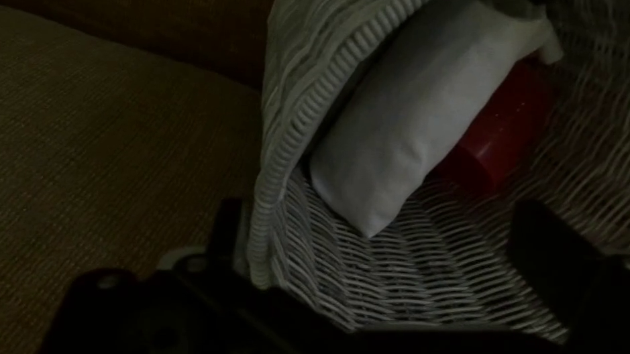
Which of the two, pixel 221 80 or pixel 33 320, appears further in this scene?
pixel 221 80

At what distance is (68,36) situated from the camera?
0.461 meters

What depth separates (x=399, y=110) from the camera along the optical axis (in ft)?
1.020

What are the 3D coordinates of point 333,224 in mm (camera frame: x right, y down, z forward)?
(13, 35, 370)

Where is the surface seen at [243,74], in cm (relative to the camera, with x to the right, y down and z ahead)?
(-7.5, -10.7, 50.7)

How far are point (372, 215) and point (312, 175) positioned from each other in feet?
0.192

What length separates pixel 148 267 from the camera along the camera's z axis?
293 mm

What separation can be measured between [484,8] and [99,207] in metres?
0.262

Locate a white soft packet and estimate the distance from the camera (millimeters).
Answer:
(419, 102), 302 millimeters

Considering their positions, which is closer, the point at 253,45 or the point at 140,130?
the point at 140,130

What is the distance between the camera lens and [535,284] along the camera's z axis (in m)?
0.150

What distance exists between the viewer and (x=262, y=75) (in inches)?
19.86

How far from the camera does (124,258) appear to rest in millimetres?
293

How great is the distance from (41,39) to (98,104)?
120 millimetres

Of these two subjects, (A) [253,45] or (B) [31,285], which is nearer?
(B) [31,285]

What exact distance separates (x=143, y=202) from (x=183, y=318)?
0.231m

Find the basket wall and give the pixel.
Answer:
(379, 277)

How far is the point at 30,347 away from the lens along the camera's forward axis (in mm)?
246

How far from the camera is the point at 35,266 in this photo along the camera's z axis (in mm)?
275
